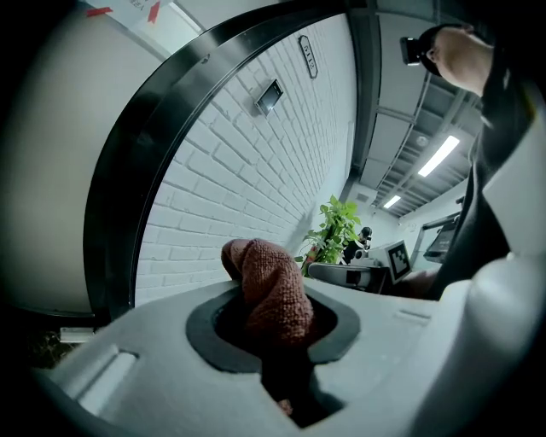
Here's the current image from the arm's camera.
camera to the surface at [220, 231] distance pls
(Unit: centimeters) 51.6 centimeters.
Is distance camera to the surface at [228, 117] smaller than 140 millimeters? No.
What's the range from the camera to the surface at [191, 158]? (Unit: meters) 0.308 meters.
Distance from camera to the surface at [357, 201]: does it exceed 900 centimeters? No.
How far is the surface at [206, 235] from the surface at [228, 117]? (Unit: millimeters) 426 millimeters.
